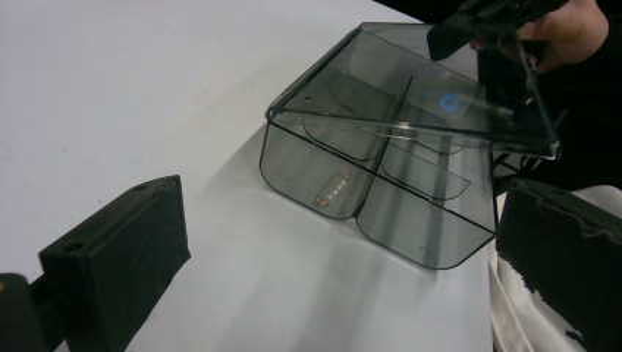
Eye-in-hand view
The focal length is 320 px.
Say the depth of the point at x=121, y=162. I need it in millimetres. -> 171 millimetres from the camera.
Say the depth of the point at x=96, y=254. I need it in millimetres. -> 56 millimetres from the camera.
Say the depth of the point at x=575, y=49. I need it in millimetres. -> 295 millimetres from the camera.
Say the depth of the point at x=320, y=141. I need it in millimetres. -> 229 millimetres from the camera.
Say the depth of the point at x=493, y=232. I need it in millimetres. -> 146 millimetres from the camera.
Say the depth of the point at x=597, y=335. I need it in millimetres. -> 63 millimetres from the camera.
